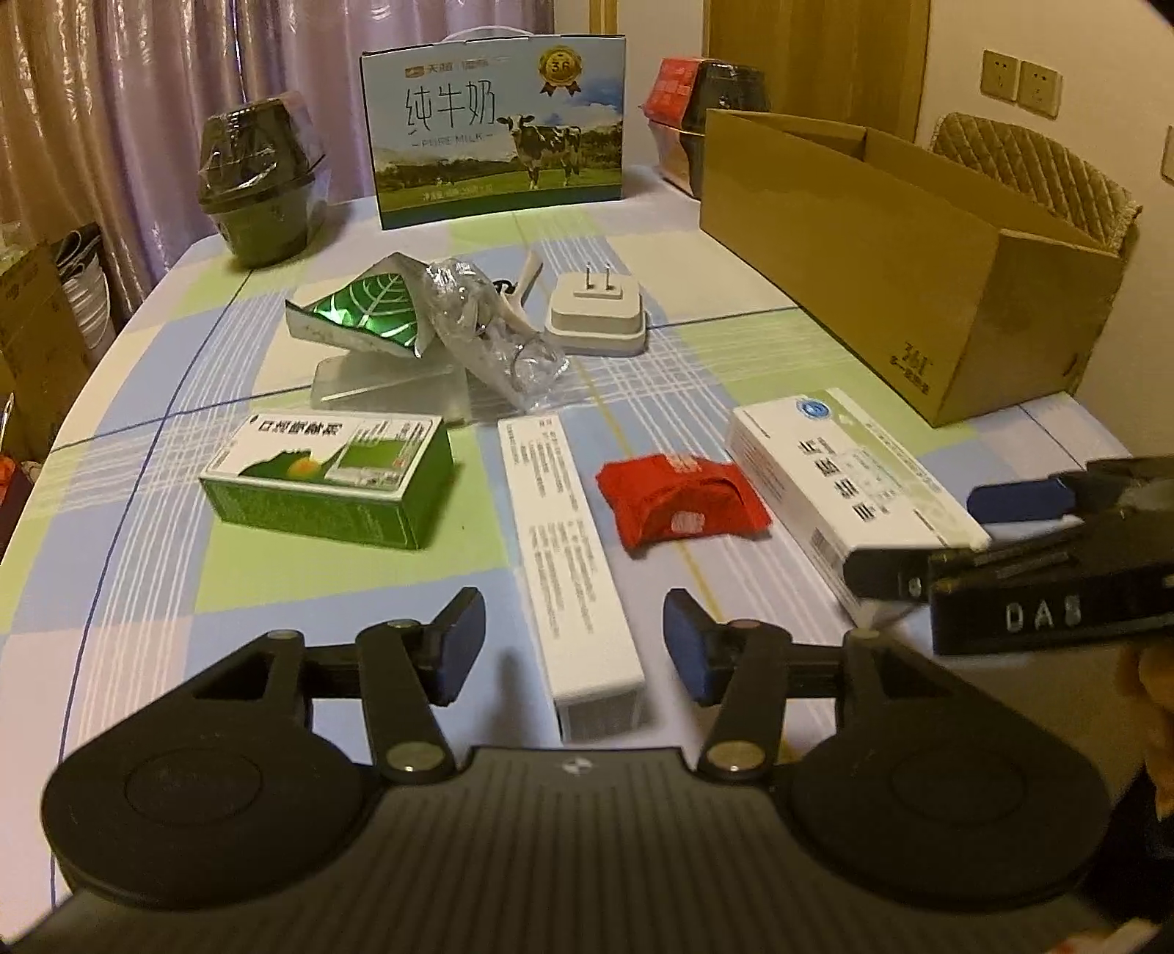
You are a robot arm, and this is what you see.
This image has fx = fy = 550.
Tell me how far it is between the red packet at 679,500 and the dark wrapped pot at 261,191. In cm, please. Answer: 47.2 centimeters
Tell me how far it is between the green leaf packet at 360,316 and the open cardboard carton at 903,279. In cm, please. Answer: 31.0 centimeters
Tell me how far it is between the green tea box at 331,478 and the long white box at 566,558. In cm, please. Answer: 10.9 centimeters
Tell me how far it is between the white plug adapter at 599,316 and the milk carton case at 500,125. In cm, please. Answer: 31.2 centimeters
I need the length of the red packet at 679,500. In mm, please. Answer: 62 millimeters
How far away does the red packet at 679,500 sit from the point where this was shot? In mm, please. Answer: 216 millimeters
